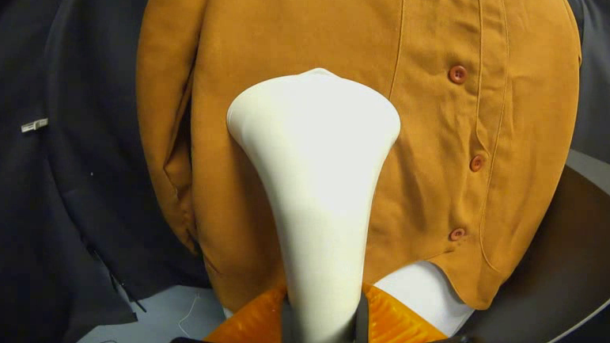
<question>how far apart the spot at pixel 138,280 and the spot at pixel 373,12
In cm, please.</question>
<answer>126.5</answer>
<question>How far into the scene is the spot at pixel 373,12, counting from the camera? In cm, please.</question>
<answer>14.1</answer>
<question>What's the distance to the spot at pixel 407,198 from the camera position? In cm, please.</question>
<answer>18.9</answer>
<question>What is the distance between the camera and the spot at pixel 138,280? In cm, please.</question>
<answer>86.9</answer>
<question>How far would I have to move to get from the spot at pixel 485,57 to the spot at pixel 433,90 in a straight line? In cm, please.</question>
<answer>6.1</answer>
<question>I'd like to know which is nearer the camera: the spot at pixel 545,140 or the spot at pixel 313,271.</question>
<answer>spot at pixel 313,271</answer>
